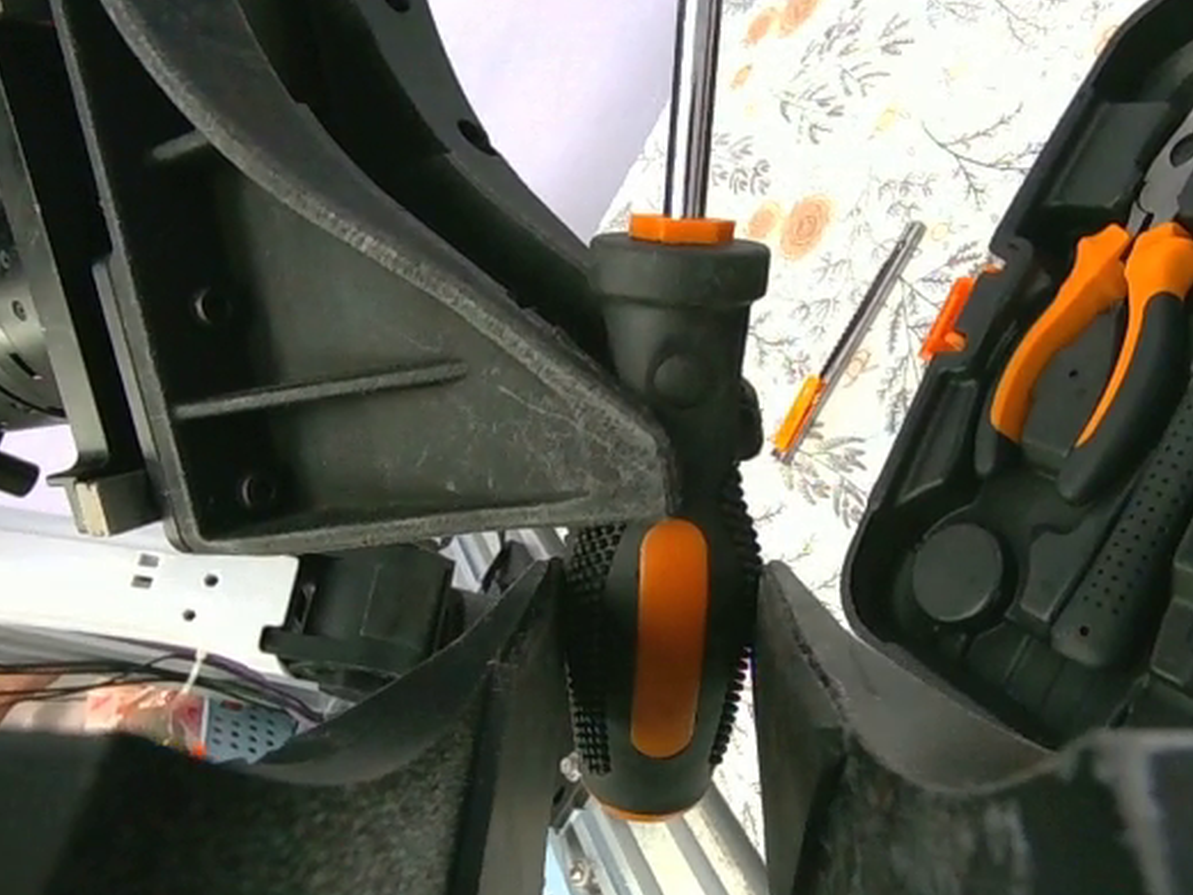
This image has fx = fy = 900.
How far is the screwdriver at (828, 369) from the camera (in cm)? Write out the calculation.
Physical span ~ 12.4 cm
Edges: (776, 457), (917, 222)
Span in pixels = sqrt((917 - 776)**2 + (457 - 222)**2) = 274 px
Distance = focal length * physical span / span in pixels = 900 * 12.4 / 274 = 40.7 cm
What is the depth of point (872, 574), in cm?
32.4
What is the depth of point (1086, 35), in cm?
36.6
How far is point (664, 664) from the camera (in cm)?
13.5
